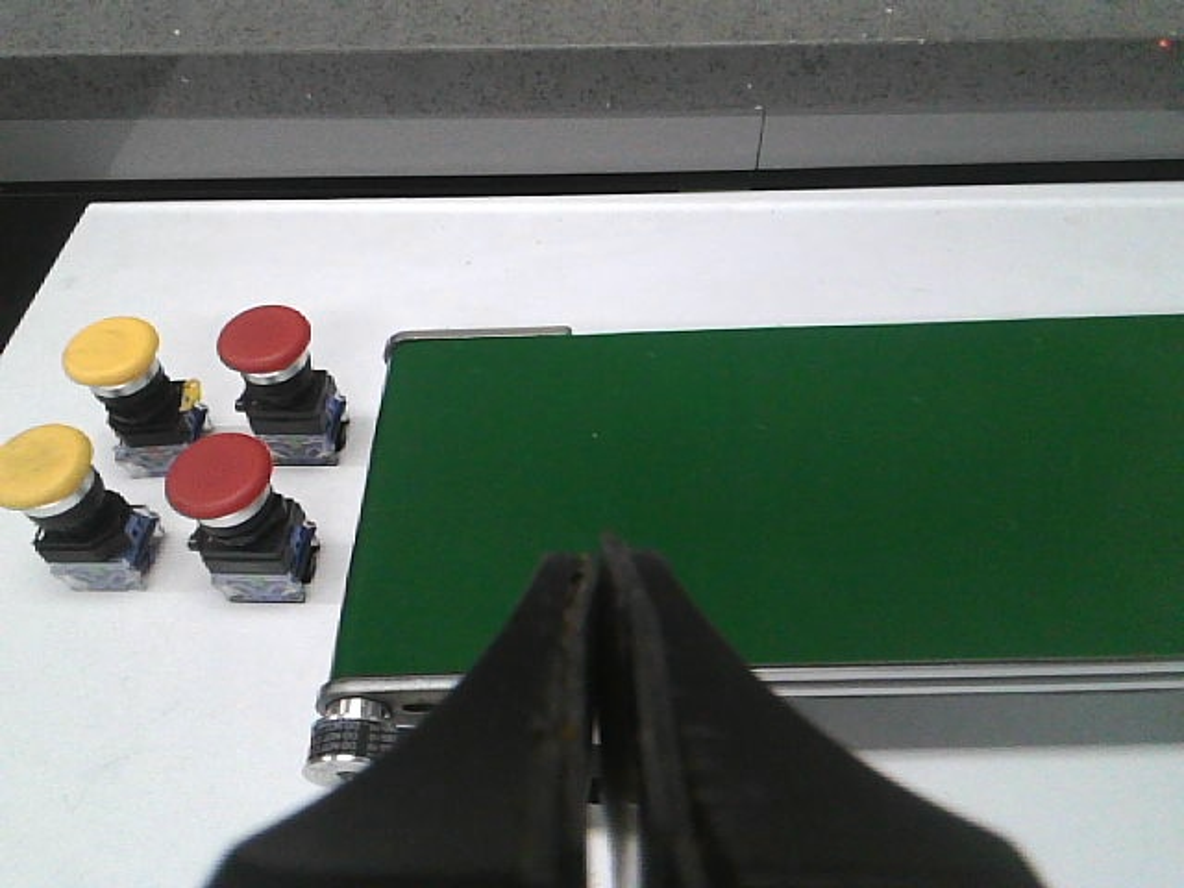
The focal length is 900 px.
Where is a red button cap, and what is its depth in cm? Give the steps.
Pixel: (265, 341)
Endpoints: (219, 339), (309, 339)
Apparent size = 309 - 219 = 90 px
Real size ≈ 3.7 cm
Distance = focal length * real size / apparent size = 900 * 3.7 / 90 = 37.0 cm
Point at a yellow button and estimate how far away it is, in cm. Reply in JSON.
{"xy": [47, 457], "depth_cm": 34.0}
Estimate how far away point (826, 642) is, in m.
0.291
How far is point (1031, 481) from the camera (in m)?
0.328
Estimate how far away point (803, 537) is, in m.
0.316
